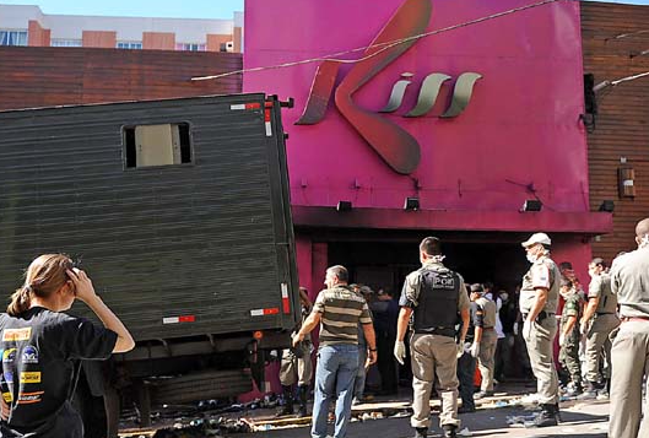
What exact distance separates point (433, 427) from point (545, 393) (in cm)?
136

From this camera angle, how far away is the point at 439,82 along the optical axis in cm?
1447

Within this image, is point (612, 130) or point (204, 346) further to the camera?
point (612, 130)

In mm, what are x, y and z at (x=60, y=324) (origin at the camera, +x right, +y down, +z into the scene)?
(-1161, 464, 3098)

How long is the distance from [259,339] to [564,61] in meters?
10.4

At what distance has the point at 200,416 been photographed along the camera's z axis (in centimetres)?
1105

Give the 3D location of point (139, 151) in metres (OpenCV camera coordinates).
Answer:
(-2.14, -0.78, 8.19)

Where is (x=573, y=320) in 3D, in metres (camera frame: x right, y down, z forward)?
(3.37, 1.38, 9.57)

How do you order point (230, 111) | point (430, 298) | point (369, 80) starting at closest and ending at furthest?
point (430, 298), point (230, 111), point (369, 80)

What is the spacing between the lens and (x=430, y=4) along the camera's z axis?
14856 mm

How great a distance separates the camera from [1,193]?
7971mm

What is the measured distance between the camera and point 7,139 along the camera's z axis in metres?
8.08

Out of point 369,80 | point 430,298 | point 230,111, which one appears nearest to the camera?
point 430,298

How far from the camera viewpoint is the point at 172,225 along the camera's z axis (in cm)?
806

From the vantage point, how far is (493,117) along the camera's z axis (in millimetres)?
14806

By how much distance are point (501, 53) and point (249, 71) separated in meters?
5.31

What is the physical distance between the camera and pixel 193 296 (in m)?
7.96

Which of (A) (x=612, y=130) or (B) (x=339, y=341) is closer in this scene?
(B) (x=339, y=341)

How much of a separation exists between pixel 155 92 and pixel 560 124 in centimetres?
850

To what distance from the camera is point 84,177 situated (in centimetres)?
809

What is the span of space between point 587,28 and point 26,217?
497 inches

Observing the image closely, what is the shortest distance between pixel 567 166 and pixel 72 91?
1036cm

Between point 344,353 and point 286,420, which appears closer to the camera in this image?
point 344,353
